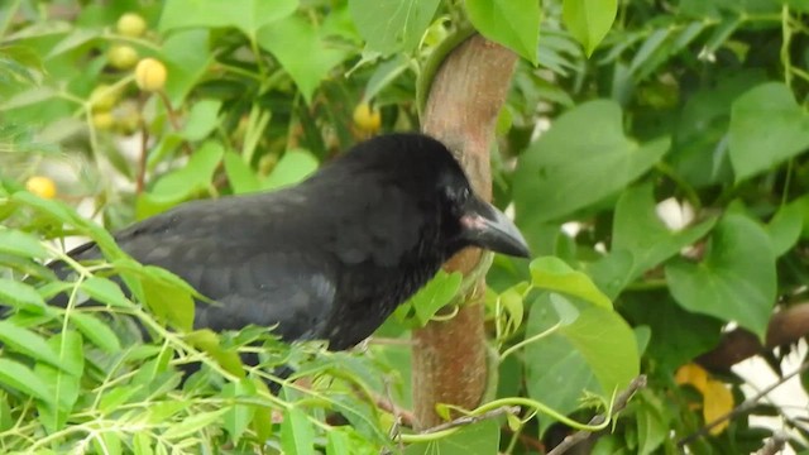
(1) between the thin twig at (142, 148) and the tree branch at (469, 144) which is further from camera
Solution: The thin twig.
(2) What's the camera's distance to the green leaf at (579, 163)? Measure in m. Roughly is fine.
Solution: About 1.90 metres.
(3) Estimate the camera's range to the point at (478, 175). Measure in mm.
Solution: About 1644 millimetres.
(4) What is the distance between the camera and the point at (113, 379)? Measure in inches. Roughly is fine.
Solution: About 47 inches.
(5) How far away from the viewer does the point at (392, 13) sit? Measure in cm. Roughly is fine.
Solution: About 140 centimetres.
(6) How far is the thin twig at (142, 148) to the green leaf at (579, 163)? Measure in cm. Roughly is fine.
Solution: About 38 centimetres.
